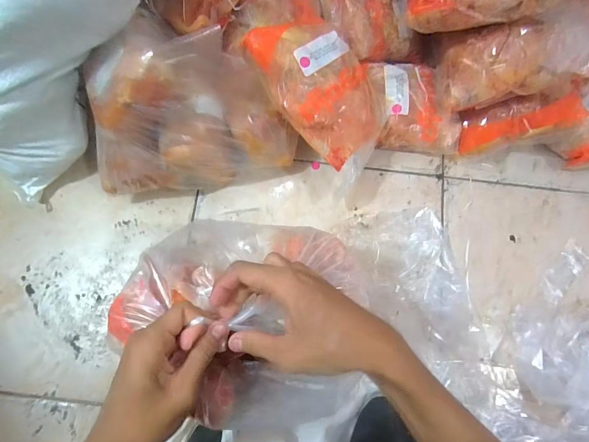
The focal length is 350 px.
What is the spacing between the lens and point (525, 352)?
0.496 meters

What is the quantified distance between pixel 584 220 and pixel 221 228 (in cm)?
57.1

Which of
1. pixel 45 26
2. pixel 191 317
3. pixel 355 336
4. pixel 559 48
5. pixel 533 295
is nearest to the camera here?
pixel 355 336

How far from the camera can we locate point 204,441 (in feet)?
1.453

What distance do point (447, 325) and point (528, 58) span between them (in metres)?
0.379

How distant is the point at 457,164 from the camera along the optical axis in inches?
22.78

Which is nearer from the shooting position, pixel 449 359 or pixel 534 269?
pixel 449 359

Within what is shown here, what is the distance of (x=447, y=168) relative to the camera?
0.582 meters

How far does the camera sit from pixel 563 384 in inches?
18.69

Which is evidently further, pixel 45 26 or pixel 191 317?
pixel 45 26

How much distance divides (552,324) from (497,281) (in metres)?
0.089

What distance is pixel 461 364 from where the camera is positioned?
473 millimetres

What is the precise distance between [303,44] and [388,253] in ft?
1.057

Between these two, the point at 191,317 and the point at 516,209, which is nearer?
the point at 191,317

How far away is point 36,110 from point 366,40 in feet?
1.594

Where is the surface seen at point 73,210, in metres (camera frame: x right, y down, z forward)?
(-0.350, -0.017, 0.551)

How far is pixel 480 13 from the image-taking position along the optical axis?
45.1 cm

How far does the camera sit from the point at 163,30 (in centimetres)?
48.2

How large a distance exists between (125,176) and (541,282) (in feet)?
2.094

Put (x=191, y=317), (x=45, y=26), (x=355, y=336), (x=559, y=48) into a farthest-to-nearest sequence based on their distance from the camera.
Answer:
(x=559, y=48)
(x=45, y=26)
(x=191, y=317)
(x=355, y=336)

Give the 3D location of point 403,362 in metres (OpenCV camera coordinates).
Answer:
(0.078, 0.102, 0.250)

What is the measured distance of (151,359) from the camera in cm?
25.8

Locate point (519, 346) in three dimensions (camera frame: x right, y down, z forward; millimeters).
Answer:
(325, 181, 503)
